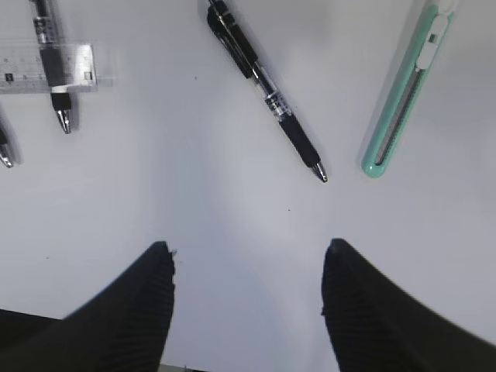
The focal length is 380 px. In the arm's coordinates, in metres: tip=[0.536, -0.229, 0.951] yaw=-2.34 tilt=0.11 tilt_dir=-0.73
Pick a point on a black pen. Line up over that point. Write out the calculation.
Black pen: pixel (50, 53)
Where the gripper would land: (242, 139)
Error right in the picture ≈ -0.121 m
Error up in the picture ≈ 0.056 m
Picture right, in the arm's axes = (cos(yaw), sin(yaw)) = (cos(-2.34), sin(-2.34)) = (-0.696, -0.718)
Picture up, in the arm's axes = (-sin(yaw), cos(yaw)) = (0.718, -0.696)
Move = error right × picture right + error up × picture up = -0.121 × (-0.696, -0.718) + 0.056 × (0.718, -0.696) = (0.124, 0.048) m
New position = tip + move = (0.536, -0.229) + (0.124, 0.048) = (0.660, -0.181) m
Length of the move = √(0.124² + 0.048²) = 0.133 m
Lined up before the move (within 0.02 m)? 0.133 ≥ 0.02, so no
